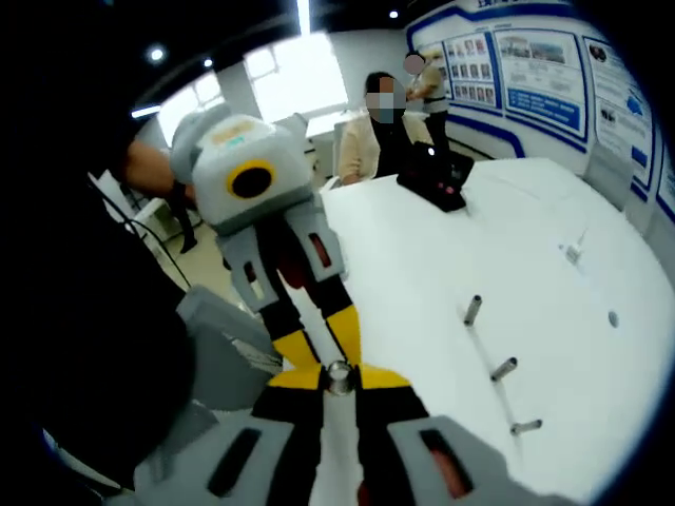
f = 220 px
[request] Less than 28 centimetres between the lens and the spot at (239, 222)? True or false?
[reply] true
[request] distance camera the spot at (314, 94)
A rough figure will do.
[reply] roughly 317 centimetres
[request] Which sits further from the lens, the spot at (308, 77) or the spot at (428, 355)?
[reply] the spot at (308, 77)
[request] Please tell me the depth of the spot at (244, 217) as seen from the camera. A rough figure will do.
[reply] roughly 13 centimetres
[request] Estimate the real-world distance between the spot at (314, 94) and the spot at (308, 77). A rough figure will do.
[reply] roughly 38 centimetres
